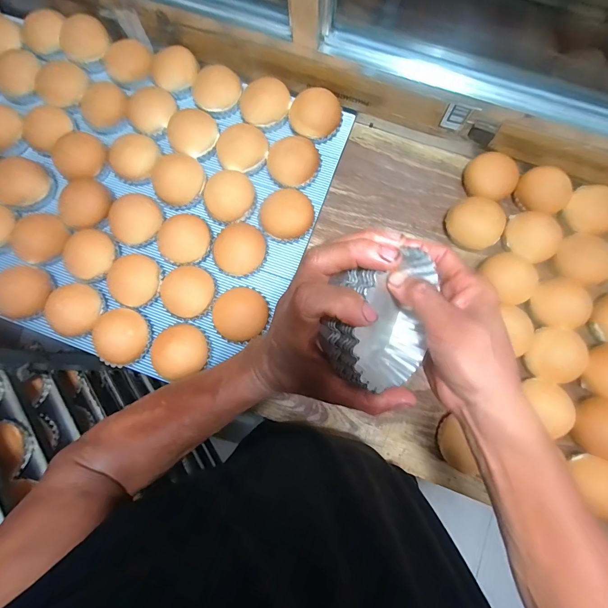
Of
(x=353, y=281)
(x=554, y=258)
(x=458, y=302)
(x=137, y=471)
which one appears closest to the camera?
(x=353, y=281)

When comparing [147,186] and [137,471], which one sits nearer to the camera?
[137,471]

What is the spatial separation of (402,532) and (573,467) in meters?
0.448

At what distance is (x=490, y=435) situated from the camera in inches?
9.35

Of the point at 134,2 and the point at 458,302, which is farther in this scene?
the point at 134,2

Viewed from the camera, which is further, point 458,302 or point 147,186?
point 147,186

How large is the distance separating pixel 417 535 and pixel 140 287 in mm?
539

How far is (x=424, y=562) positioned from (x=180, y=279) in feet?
1.635

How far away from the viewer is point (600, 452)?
0.538 metres

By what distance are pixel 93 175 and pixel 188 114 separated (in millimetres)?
207

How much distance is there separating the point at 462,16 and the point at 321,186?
1.346ft

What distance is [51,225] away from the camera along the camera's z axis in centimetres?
61.1

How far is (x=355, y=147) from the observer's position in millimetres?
686

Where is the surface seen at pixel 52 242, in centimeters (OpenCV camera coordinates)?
(-46.1, -11.2, 62.1)

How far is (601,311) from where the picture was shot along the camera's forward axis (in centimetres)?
59.3

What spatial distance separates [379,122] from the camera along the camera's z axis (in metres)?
0.680

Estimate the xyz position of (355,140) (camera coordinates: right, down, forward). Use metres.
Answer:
(0.105, -0.331, 0.685)

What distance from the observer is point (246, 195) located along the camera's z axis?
60.7cm

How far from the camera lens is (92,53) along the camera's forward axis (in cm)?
68.1

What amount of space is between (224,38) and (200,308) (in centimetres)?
48.2

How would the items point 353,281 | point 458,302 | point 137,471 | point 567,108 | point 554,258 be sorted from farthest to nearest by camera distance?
point 554,258, point 567,108, point 137,471, point 458,302, point 353,281

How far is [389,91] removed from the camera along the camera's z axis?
1.993ft

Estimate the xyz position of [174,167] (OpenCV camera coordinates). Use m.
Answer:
(-0.240, -0.254, 0.627)
